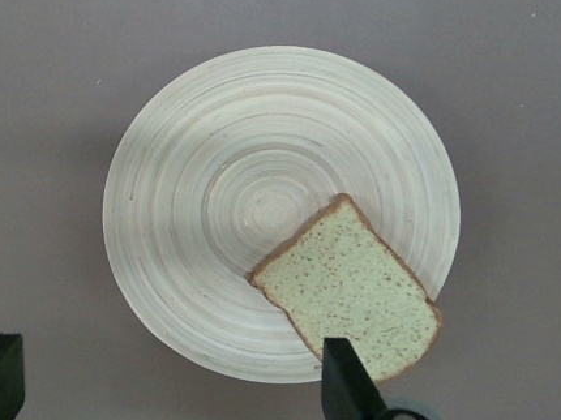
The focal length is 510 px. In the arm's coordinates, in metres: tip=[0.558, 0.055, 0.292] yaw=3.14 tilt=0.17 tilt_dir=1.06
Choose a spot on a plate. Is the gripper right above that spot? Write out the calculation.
Plate: pixel (248, 142)
Going straight down, the gripper lands at: (222, 151)
Gap right in the image ≈ 0.023 m
Gap up in the image ≈ 0.007 m
Image right, in the arm's axes = (cos(yaw), sin(yaw)) = (cos(3.14), sin(3.14)) = (-1.000, 0.002)
Image up, in the arm's axes = (-sin(yaw), cos(yaw)) = (-0.002, -1.000)
Move = gap right × image right + gap up × image up = 0.023 × (-1.000, 0.002) + 0.007 × (-0.002, -1.000) = (-0.023, -0.007) m
Target = tip + move = (0.558, 0.055) + (-0.023, -0.007) = (0.535, 0.048) m
Distance to move = √((-0.023)² + (-0.007)²) = 0.024 m
Lined up (within 0.02 m)? 0.024 ≥ 0.02, so no
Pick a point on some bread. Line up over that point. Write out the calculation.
Bread: pixel (338, 281)
Going straight down, the gripper lands at: (222, 151)
Gap right in the image ≈ 0.100 m
Gap up in the image ≈ -0.107 m
Image right, in the arm's axes = (cos(yaw), sin(yaw)) = (cos(3.14), sin(3.14)) = (-1.000, 0.002)
Image up, in the arm's axes = (-sin(yaw), cos(yaw)) = (-0.002, -1.000)
Move = gap right × image right + gap up × image up = 0.100 × (-1.000, 0.002) + (-0.107) × (-0.002, -1.000) = (-0.100, 0.107) m
Target = tip + move = (0.558, 0.055) + (-0.100, 0.107) = (0.458, 0.162) m
Distance to move = √((-0.100)² + 0.107²) = 0.146 m
Lined up already (within 0.02 m)? 0.146 ≥ 0.02, so no
